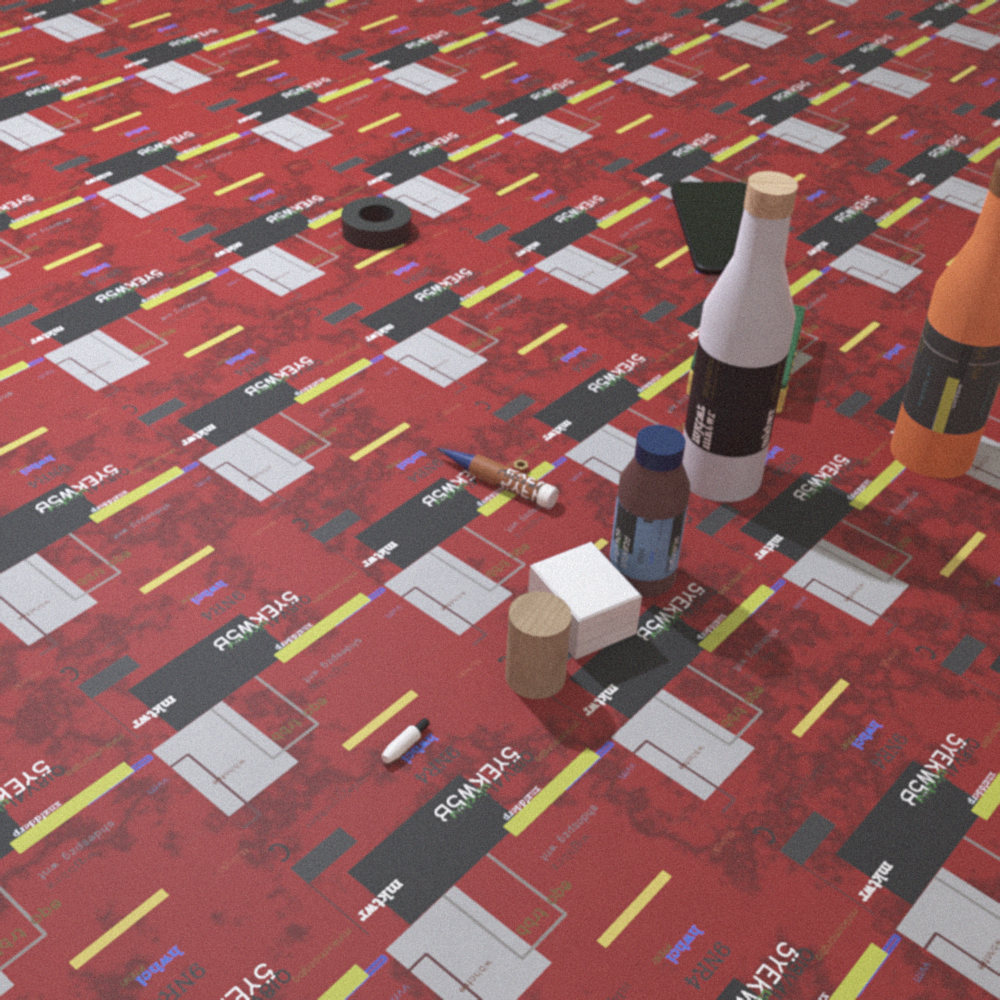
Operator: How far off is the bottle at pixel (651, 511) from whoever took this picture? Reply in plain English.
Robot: 83.9 centimetres or so.
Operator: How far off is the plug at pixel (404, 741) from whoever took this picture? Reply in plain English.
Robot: 77.9 centimetres or so.
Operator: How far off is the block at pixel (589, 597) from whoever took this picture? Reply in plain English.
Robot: 83.5 centimetres or so.
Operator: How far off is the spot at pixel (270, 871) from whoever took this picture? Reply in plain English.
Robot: 72.0 centimetres or so.
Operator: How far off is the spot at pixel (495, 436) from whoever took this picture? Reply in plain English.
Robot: 101.0 centimetres or so.
